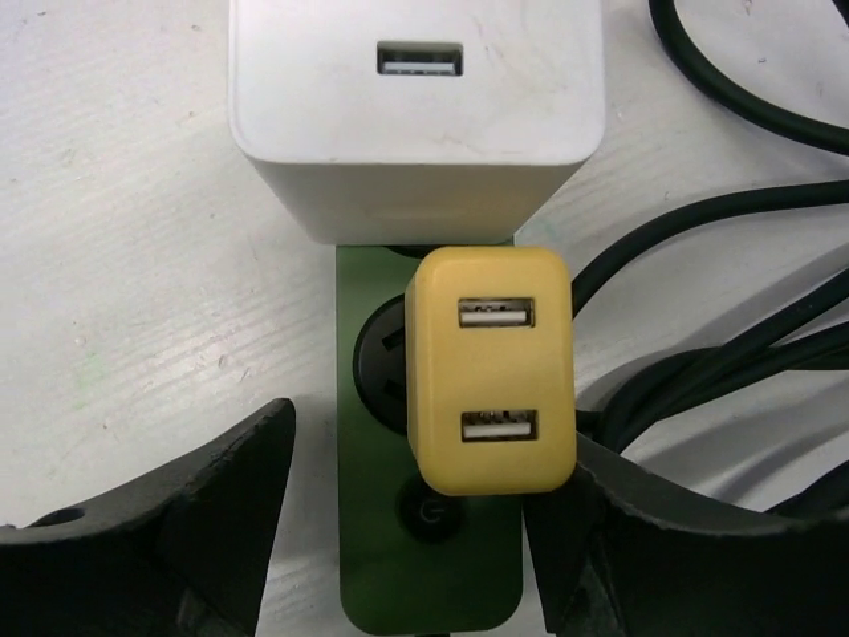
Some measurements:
Q: How big is the gap between the gripper tips and the white charger in inches? Round it.
A: 4 inches
Q: Pick whichever of the yellow USB plug and the green power strip is closer to the fingertips.
A: the green power strip
